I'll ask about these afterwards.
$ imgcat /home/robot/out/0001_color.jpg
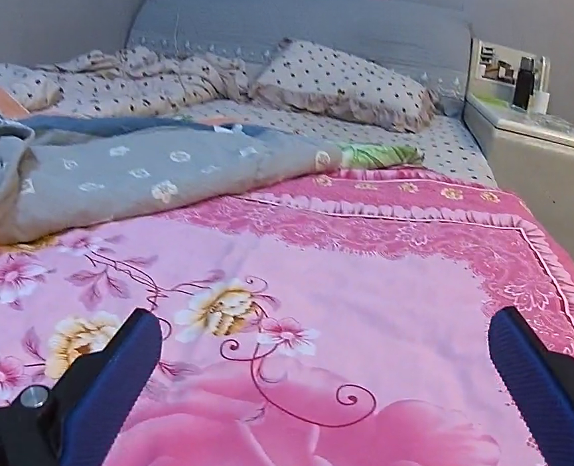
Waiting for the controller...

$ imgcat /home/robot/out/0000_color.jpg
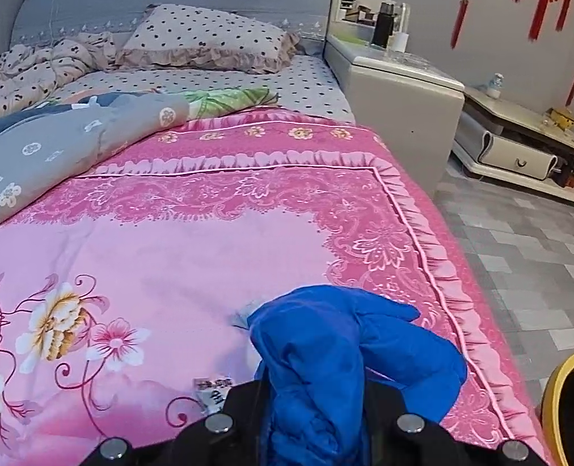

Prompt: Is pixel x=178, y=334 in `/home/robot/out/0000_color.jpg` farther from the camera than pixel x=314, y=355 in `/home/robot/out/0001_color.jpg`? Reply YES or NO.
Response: NO

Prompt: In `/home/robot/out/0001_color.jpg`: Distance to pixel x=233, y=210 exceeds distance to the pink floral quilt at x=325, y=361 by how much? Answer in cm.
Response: 28.9 cm

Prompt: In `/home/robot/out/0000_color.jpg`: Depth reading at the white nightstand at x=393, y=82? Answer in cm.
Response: 109.2 cm

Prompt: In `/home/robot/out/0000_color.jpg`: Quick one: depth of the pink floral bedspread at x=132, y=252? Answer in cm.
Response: 38.7 cm

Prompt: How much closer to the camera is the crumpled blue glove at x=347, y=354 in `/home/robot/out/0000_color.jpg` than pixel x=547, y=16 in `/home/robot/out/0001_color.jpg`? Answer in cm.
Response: 168.2 cm

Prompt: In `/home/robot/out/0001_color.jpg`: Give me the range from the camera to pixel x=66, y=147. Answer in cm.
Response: 74.4 cm

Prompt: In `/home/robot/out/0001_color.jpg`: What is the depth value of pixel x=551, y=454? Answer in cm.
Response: 6.6 cm

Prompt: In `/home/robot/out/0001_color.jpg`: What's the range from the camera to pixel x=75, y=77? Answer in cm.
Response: 148.8 cm

